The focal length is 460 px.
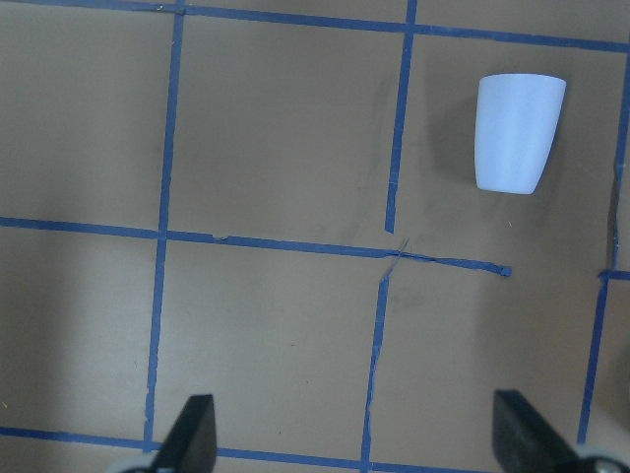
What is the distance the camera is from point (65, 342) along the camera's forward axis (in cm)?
50.6

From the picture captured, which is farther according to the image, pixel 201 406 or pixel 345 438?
pixel 345 438

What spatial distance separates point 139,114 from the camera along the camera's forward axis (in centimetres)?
48.8

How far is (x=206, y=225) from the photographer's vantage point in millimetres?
495

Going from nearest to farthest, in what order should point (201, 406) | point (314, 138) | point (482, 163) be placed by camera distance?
point (201, 406), point (482, 163), point (314, 138)

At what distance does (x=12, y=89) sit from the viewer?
48.8 centimetres

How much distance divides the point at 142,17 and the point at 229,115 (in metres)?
0.14

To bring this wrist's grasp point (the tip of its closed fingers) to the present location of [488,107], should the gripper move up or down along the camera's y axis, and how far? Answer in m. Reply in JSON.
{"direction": "up", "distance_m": 0.181}

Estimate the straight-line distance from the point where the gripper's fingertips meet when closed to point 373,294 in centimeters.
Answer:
34.0

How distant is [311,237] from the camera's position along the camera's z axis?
1.621ft

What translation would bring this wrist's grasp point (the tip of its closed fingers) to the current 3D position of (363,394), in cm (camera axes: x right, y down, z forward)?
(4.0, 11.5, 34.4)

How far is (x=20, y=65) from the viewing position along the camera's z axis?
0.49 meters

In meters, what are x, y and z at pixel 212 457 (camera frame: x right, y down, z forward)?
(-0.032, 0.068, 0.142)

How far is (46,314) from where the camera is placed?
0.50m

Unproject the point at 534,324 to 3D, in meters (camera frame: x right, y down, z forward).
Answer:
(0.237, 0.094, 0.497)

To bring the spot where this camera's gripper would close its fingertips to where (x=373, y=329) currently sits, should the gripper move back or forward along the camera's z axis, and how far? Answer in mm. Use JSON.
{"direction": "forward", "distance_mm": 339}

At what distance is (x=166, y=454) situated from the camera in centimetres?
11.2

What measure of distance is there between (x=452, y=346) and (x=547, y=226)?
0.17 meters

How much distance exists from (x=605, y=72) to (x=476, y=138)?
16.8 centimetres

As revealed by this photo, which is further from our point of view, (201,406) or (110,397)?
(110,397)

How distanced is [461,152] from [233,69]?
257 millimetres

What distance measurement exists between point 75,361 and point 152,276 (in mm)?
130

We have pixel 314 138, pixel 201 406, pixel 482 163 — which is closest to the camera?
pixel 201 406

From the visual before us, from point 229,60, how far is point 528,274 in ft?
1.29

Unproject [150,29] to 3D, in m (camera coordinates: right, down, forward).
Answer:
(-0.175, -0.221, 0.481)

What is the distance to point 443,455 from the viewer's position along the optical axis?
0.51 m
